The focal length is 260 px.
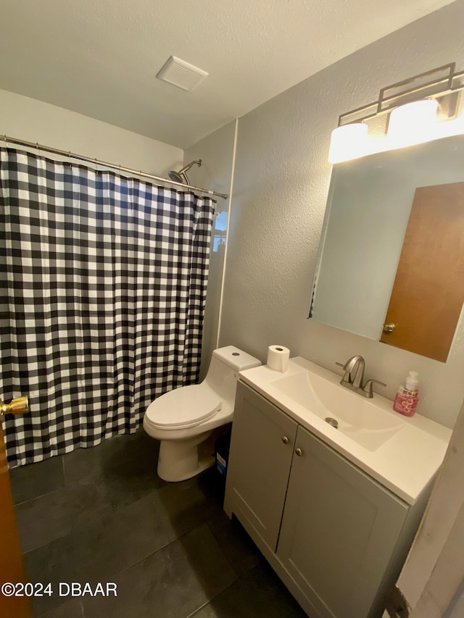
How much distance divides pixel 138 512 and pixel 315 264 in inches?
62.1

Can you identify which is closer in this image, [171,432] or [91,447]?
[171,432]

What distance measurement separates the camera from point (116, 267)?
1.59 m

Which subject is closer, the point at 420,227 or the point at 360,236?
the point at 420,227

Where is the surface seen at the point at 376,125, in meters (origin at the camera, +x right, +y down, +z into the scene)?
(0.60, -0.77, 1.08)

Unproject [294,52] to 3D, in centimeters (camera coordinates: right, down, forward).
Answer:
(28, -115, 116)

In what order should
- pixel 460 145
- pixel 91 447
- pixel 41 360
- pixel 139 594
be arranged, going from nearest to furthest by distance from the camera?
pixel 460 145
pixel 139 594
pixel 41 360
pixel 91 447

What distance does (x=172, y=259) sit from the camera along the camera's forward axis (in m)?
1.76

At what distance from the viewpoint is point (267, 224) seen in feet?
5.20

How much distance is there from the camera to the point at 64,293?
58.4 inches

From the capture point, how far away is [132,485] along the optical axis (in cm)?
149

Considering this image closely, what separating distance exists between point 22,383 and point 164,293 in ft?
3.09

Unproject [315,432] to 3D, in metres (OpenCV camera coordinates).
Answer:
(0.28, 0.42, 0.88)

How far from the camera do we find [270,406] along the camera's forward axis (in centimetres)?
105

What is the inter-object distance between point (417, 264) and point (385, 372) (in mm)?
459

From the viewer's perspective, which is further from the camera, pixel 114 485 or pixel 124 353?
pixel 124 353

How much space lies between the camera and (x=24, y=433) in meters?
1.51

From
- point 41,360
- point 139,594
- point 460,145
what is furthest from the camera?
point 41,360

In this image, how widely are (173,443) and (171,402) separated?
227mm

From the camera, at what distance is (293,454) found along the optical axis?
97cm

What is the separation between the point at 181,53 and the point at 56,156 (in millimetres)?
1253

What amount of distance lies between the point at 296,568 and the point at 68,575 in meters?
0.94

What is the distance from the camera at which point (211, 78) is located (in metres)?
1.36
